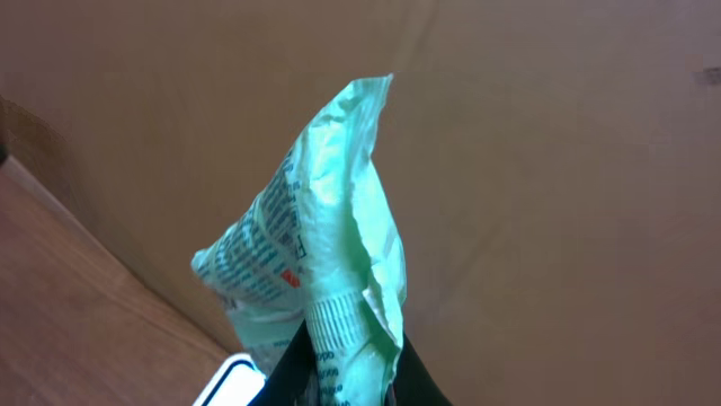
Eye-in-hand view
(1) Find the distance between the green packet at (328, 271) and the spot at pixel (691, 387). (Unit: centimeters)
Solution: 33.8 centimetres
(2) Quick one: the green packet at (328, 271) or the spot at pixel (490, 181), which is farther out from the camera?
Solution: the spot at pixel (490, 181)
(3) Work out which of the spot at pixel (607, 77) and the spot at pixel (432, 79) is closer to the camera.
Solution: the spot at pixel (607, 77)
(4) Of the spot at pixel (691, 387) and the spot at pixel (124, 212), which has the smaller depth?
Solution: the spot at pixel (691, 387)
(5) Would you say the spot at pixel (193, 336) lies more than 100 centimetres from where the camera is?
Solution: no
